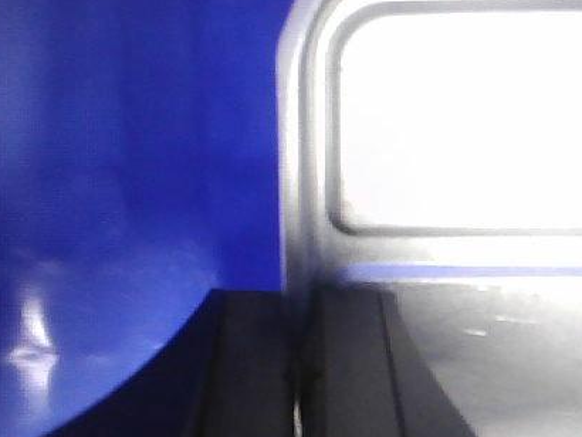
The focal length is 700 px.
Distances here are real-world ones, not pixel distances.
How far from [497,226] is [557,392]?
0.152 feet

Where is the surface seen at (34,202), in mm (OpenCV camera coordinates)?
(-91, -6, 248)

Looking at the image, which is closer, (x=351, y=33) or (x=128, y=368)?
(x=351, y=33)

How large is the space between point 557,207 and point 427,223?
0.02m

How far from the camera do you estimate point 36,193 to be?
247 millimetres

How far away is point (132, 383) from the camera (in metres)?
0.09

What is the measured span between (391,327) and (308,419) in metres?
0.02

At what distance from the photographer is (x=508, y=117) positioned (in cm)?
11.6

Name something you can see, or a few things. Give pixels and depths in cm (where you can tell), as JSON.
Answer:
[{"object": "silver tray", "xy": [528, 124], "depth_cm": 11.7}, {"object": "blue box", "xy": [60, 166]}]

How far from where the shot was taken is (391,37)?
0.11 meters

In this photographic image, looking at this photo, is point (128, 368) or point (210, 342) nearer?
point (210, 342)

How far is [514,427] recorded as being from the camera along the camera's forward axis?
14.8cm

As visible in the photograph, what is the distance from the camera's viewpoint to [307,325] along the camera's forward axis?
10.9 centimetres

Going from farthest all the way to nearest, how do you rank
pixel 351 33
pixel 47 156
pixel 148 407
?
pixel 47 156 → pixel 351 33 → pixel 148 407

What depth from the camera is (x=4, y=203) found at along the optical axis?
24.7 cm

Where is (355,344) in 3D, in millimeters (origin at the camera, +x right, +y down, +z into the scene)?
(9, 18, 99)

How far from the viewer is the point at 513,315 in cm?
13.9
